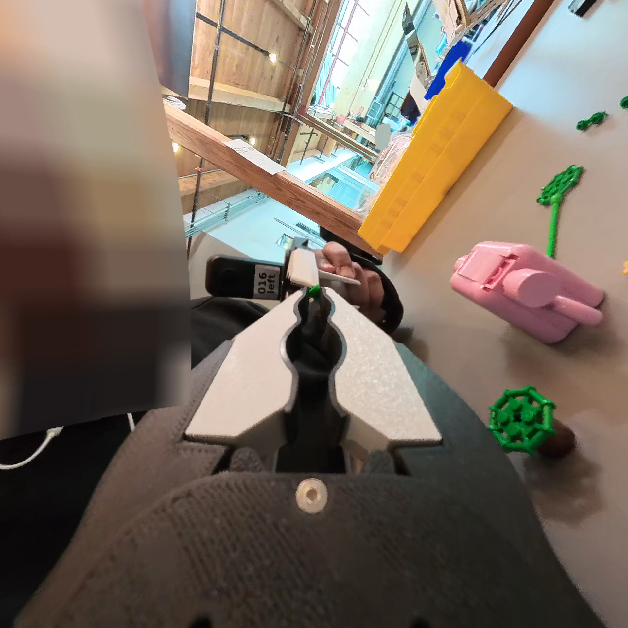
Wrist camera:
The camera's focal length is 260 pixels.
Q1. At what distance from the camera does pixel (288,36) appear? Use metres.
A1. 4.462

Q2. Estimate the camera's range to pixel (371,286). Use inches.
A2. 10.6

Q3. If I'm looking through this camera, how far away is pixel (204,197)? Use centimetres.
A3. 450.1

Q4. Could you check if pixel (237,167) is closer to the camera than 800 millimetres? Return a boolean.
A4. false

